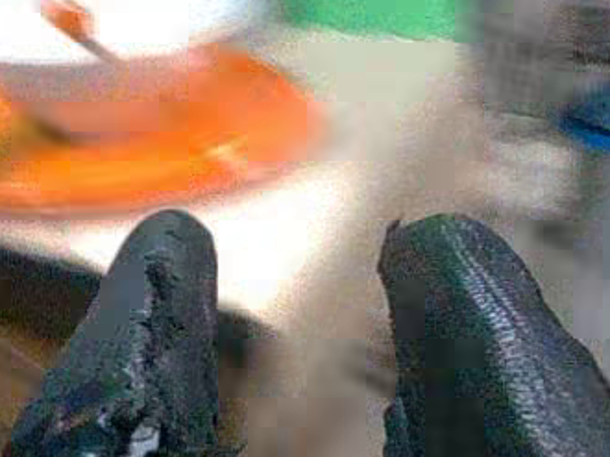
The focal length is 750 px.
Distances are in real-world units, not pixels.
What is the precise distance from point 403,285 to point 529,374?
0.086ft

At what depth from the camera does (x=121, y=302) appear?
2.94 inches

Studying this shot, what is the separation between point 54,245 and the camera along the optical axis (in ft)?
0.912

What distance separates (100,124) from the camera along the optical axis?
32.8 cm

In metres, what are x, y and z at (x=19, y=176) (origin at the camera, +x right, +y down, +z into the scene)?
(-0.126, -0.023, 0.322)

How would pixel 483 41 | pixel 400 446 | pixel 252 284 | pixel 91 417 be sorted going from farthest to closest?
pixel 483 41 → pixel 252 284 → pixel 400 446 → pixel 91 417

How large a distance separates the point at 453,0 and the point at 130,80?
0.262m

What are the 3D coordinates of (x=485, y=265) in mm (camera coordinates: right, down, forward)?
(19, 4, 81)

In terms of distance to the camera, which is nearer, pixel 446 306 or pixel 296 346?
pixel 446 306

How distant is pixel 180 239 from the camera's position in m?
0.093

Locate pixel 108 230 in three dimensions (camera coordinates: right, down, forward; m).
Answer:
(-0.077, 0.001, 0.287)

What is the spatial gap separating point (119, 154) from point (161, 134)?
0.078 ft

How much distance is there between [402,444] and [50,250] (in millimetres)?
213

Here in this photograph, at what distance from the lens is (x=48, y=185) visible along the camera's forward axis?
0.312 meters

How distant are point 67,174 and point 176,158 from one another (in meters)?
0.049

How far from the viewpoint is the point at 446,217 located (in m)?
0.093

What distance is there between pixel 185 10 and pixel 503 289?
1.178 feet

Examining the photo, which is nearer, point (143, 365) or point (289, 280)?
point (143, 365)

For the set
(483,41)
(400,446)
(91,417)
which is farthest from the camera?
(483,41)

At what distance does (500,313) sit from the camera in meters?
0.073

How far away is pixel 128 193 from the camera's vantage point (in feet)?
0.976

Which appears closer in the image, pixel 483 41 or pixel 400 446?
pixel 400 446

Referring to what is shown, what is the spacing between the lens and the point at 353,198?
0.314 meters
